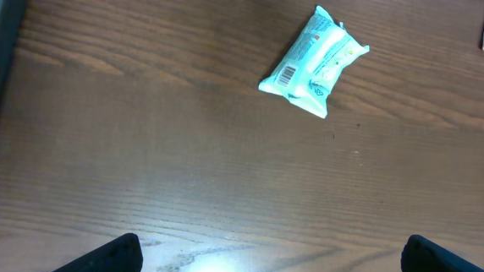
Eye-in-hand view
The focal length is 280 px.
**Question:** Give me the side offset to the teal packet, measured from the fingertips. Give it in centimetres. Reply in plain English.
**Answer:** About 6.4 centimetres right.

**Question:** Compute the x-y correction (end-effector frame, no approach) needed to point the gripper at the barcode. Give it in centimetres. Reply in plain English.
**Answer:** Translate 1.8 centimetres right and 1.4 centimetres up.

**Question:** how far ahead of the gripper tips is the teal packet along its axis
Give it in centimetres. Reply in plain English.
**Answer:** Around 26.8 centimetres to go.

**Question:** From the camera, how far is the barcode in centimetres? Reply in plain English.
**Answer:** 30.9 centimetres or so.

